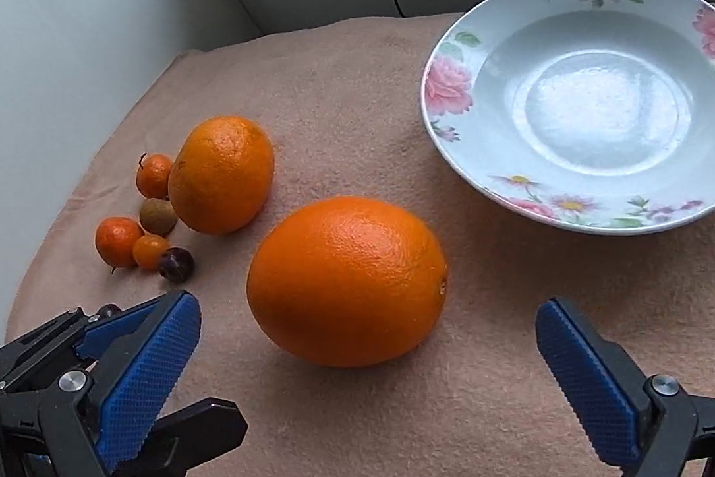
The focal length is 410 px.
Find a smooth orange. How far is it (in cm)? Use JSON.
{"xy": [346, 286], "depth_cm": 12.3}
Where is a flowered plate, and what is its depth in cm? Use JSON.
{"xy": [591, 101], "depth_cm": 18.3}
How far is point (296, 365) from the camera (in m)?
0.17
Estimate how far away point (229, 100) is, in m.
0.34
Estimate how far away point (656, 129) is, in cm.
15.6
